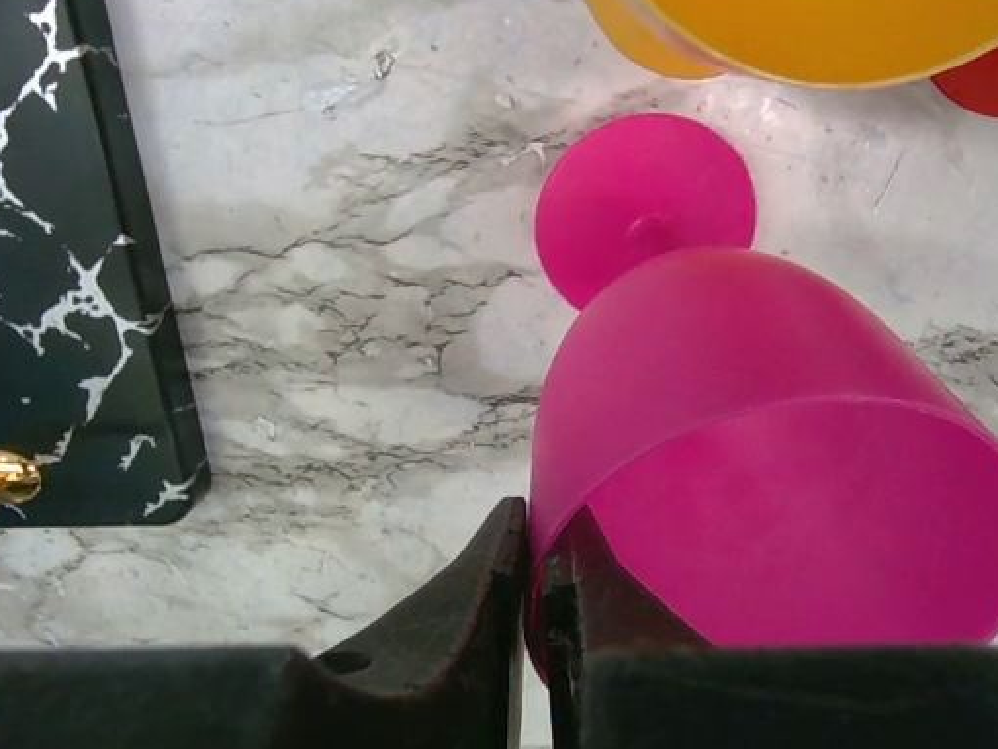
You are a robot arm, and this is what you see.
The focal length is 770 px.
What lateral offset separates the gold hook at pixel (4, 478) from the gripper's fingertips, in centimeters? Answer: Left by 20.9 centimeters.
Depth to the gold hook at pixel (4, 478), please. Measure in centimeters. Answer: 29.0 centimeters.
